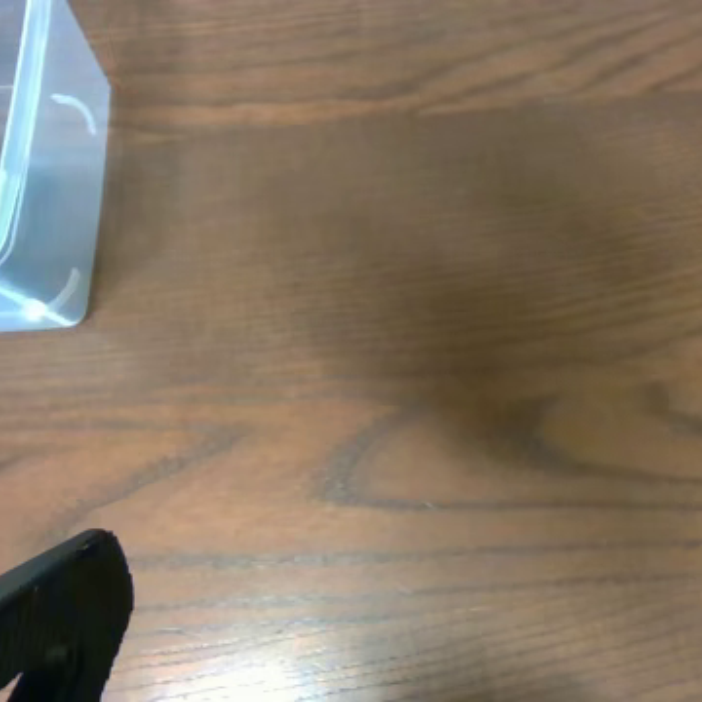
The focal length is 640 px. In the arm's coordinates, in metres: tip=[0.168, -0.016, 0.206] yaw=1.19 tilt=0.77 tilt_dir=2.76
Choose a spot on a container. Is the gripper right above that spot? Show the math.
Container: at (14, 110)
Going straight down, the gripper lands at: (412, 575)
Error right in the picture ≈ -0.171 m
Error up in the picture ≈ 0.184 m
Picture right, in the arm's axes = (cos(yaw), sin(yaw)) = (cos(1.19), sin(1.19)) = (0.372, 0.928)
Picture up, in the arm's axes = (-sin(yaw), cos(yaw)) = (-0.928, 0.372)
Move = error right × picture right + error up × picture up = -0.171 × (0.372, 0.928) + 0.184 × (-0.928, 0.372) = (-0.234, -0.090) m
New position = tip + move = (0.168, -0.016) + (-0.234, -0.090) = (-0.066, -0.106) m
Length of the move = √((-0.234)² + (-0.090)²) = 0.251 m
Lined up (within 0.02 m)? 0.251 ≥ 0.02, so no
